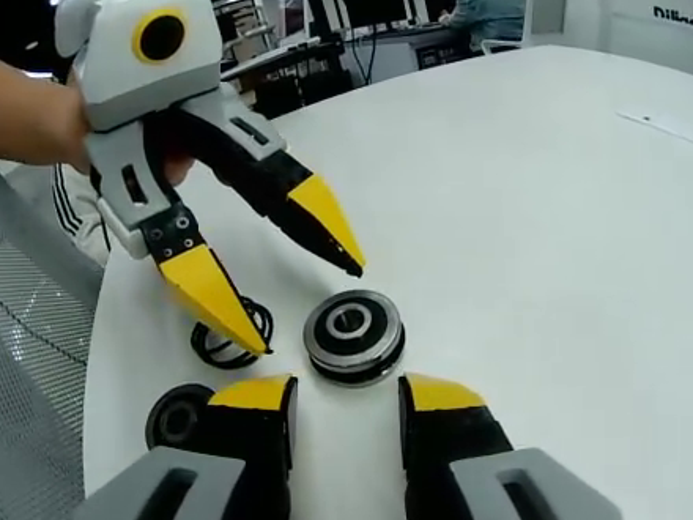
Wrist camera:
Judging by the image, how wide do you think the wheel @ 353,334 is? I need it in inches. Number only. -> 1.6
